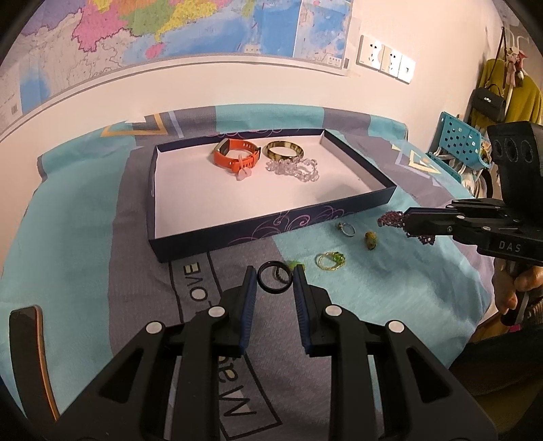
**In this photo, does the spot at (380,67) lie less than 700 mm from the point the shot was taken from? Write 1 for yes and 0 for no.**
1

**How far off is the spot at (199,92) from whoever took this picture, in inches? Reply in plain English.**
Seen from the camera, the spot at (199,92) lies at a depth of 13.2 in.

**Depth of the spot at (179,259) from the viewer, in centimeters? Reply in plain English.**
Measured from the camera, the spot at (179,259) is 17.1 cm away.

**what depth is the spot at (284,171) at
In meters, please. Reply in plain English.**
The depth of the spot at (284,171) is 0.283 m.

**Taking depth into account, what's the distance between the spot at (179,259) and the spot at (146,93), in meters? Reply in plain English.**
In the real scene, the spot at (179,259) and the spot at (146,93) are separated by 0.335 m, point to point.

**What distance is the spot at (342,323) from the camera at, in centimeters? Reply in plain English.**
The range from the camera to the spot at (342,323) is 7.0 cm.

